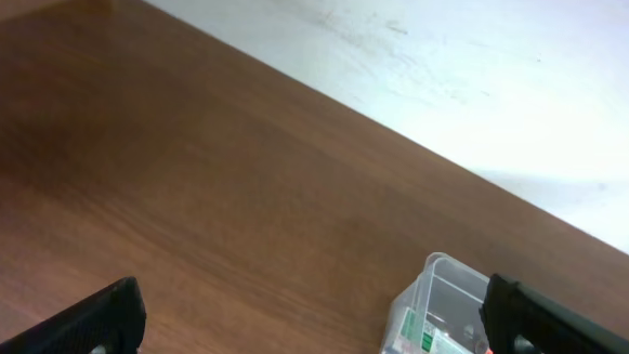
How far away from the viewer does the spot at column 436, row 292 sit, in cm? about 40.8 centimeters
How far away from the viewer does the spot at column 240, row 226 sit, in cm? about 42.8 centimeters
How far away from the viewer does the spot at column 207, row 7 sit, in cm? about 63.9 centimeters
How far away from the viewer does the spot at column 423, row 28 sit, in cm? about 54.1 centimeters
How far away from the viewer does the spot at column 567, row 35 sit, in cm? about 48.4 centimeters
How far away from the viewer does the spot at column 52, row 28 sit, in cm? about 53.5 centimeters
